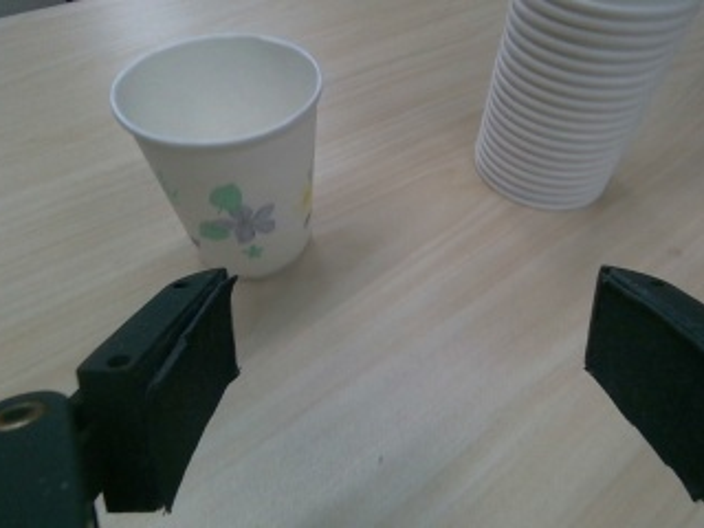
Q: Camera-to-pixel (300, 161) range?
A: 7.0 inches
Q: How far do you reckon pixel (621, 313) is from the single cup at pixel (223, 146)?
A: 4.7 inches
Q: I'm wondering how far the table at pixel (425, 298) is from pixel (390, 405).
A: 2.1 inches
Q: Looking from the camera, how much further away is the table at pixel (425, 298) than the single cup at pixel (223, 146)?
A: 2.3 inches
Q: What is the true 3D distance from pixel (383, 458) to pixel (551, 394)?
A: 2.7 inches
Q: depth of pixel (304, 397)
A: 7.1 inches
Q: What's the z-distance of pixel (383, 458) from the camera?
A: 6.6 inches
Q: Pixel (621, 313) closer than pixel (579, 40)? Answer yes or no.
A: yes
